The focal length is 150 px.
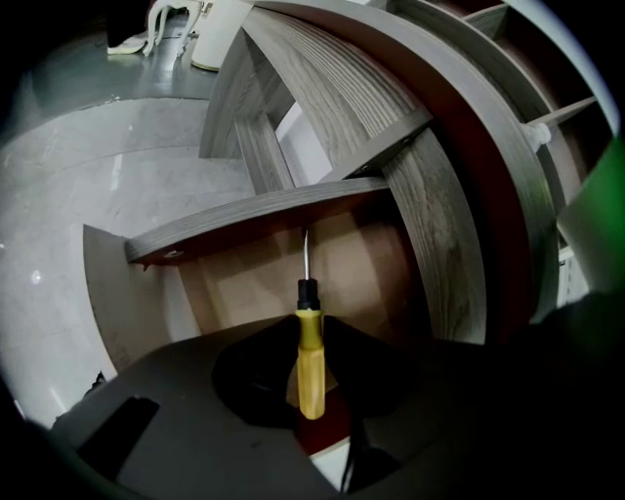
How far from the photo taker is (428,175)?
0.071m

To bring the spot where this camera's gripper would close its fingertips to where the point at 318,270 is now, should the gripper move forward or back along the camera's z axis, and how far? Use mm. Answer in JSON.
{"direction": "forward", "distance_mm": 25}

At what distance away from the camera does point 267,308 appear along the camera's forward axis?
0.117 metres

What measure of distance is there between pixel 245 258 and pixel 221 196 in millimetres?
690

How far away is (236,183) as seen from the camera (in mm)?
689

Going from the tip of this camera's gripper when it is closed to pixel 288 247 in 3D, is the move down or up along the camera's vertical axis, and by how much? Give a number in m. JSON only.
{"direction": "up", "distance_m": 0.054}

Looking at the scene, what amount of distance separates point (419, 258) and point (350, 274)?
0.067m

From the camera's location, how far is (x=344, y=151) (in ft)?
0.315

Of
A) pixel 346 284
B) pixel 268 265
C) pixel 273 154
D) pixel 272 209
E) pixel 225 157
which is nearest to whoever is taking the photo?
pixel 272 209

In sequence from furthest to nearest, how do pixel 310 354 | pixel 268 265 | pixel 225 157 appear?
pixel 225 157 → pixel 268 265 → pixel 310 354

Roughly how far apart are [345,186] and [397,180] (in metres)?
0.043

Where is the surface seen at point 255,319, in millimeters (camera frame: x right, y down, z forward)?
(-48, 61, 112)

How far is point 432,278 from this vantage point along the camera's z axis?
0.305 feet

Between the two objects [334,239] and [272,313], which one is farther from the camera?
[334,239]

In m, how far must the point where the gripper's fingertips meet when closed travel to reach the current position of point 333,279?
0.038

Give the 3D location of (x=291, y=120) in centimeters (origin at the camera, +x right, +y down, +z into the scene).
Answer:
(-9.4, -58.1, 54.4)

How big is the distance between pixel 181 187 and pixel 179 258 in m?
0.737

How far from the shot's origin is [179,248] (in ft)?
0.218

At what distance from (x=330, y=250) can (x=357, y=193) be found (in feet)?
0.203

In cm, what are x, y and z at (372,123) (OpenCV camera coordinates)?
(3.9, -8.1, 7.5)

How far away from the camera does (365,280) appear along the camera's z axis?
151 mm

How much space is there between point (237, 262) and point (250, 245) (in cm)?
1.7

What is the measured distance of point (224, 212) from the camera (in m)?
0.067

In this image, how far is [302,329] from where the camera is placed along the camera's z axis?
10.1 centimetres

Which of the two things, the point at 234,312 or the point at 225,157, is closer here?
the point at 234,312

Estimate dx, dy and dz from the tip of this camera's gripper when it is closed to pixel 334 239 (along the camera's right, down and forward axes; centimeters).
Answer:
(1.4, -6.1, 3.3)
